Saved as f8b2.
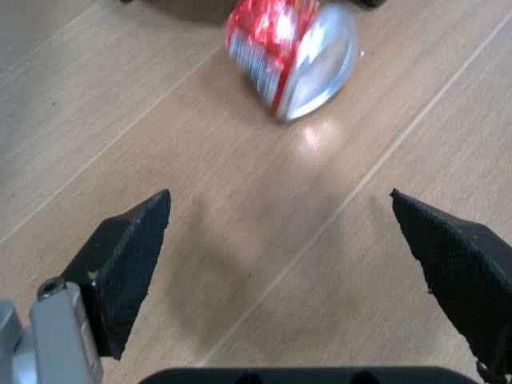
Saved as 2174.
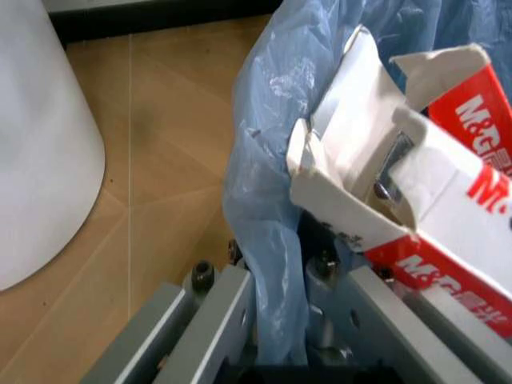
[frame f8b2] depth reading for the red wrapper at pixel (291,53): 161mm
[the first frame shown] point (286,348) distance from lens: 142mm
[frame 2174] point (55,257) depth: 459mm
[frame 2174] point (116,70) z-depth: 669mm
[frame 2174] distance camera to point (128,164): 549mm
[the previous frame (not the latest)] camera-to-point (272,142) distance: 186mm
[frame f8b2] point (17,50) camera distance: 263mm
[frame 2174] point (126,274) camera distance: 453mm
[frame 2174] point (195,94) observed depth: 644mm
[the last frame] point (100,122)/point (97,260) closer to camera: Point (97,260)
